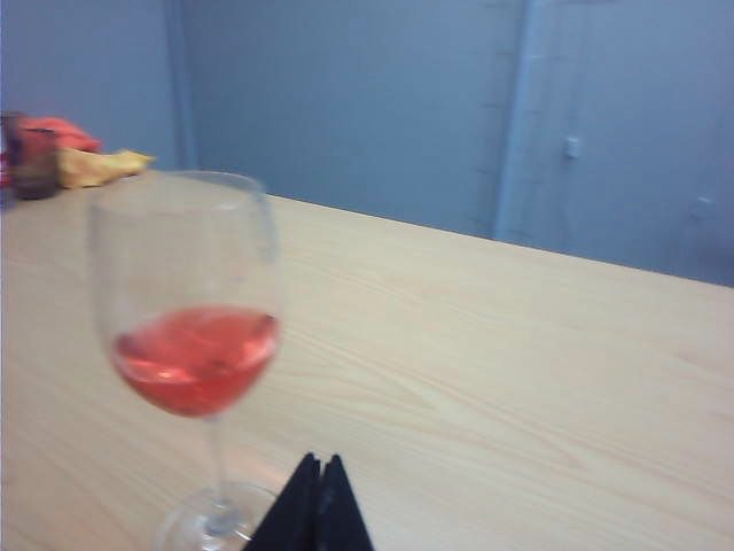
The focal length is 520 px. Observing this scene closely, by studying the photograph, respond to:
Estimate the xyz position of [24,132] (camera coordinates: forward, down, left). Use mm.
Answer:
(839, -226, 560)

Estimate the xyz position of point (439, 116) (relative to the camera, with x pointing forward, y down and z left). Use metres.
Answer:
(1.905, -0.573, -0.241)

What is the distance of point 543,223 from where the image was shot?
186.4 centimetres

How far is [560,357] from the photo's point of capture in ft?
1.52

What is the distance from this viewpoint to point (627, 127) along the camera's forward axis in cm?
162.2

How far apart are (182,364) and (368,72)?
75.74 inches

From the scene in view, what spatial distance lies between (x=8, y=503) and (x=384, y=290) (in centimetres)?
36.9

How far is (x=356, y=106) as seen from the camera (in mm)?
2040

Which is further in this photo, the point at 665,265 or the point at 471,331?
the point at 665,265

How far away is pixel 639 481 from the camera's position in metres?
0.34

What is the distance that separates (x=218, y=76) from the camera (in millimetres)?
2306

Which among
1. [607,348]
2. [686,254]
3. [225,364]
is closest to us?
[225,364]

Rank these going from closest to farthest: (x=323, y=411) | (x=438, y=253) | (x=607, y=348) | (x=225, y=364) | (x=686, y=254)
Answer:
(x=225, y=364) < (x=323, y=411) < (x=607, y=348) < (x=438, y=253) < (x=686, y=254)

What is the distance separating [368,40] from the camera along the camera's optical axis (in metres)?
1.91

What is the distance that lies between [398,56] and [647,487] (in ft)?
5.93

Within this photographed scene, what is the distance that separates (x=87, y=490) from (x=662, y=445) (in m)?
0.38

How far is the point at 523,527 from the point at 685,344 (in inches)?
11.22

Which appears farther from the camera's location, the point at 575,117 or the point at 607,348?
the point at 575,117

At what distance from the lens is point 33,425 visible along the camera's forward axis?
0.37 metres

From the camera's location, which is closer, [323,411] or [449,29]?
[323,411]

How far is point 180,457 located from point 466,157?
5.663ft

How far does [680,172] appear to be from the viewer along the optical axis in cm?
158.7

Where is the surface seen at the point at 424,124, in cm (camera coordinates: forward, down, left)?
(194.3, -55.5, -19.1)
